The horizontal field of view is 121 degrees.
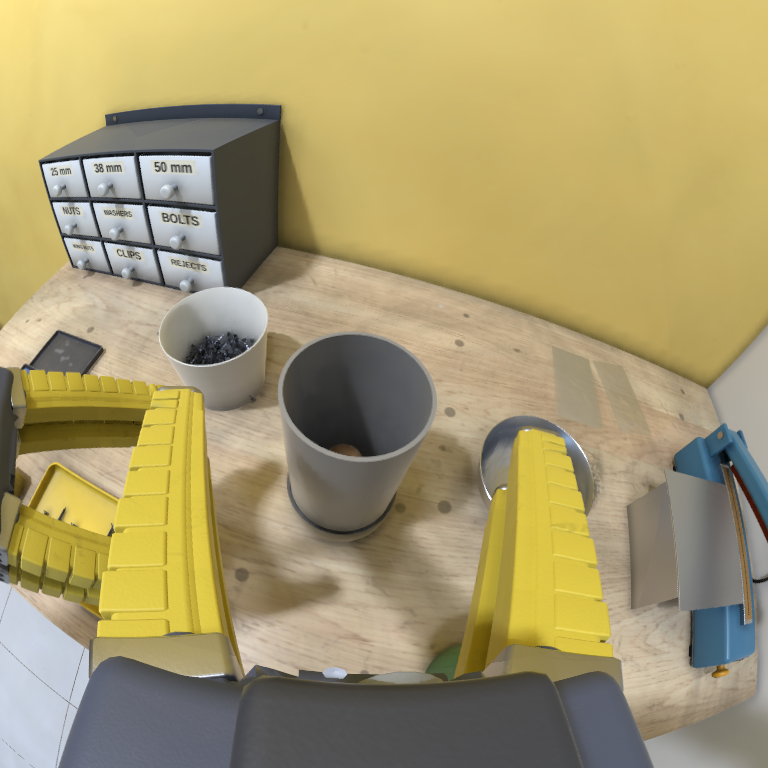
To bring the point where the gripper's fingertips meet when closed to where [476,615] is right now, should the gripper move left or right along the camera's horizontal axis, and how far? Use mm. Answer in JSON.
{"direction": "right", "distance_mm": 37}

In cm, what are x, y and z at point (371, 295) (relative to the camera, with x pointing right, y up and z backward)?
(-1.8, 12.7, -51.1)

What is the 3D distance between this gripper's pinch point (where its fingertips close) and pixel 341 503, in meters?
0.094

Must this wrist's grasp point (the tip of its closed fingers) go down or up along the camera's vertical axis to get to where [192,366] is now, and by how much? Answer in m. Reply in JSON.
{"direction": "up", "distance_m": 0.044}

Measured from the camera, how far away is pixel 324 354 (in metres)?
0.231

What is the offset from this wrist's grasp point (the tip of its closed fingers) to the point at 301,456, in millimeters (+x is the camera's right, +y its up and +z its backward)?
(-34, -11, -48)

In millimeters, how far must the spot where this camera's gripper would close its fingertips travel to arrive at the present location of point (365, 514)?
125

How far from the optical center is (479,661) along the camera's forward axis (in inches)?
2.92

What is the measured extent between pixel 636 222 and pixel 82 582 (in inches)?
24.95

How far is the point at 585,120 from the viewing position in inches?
12.27

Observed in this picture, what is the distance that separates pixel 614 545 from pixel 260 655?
37.7 centimetres

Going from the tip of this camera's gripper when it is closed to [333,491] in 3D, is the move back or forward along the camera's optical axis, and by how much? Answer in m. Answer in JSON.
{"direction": "forward", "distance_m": 0.064}

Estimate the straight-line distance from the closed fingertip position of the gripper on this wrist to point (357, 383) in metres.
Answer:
0.125

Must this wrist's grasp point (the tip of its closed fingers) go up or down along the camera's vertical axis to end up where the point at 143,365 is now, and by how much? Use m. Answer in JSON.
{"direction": "up", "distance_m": 0.051}

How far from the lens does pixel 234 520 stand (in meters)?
0.293

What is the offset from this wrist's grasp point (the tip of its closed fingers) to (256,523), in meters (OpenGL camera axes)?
(-0.103, -0.096, -0.152)

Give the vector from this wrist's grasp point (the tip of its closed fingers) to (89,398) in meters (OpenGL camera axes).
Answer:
(-0.148, 0.021, -0.007)

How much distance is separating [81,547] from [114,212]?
1.541 ft

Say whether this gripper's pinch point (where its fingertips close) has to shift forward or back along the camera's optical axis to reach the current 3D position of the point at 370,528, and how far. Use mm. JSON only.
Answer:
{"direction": "forward", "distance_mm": 140}

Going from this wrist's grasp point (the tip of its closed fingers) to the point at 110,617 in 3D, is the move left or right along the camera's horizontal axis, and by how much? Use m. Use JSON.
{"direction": "left", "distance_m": 0.038}
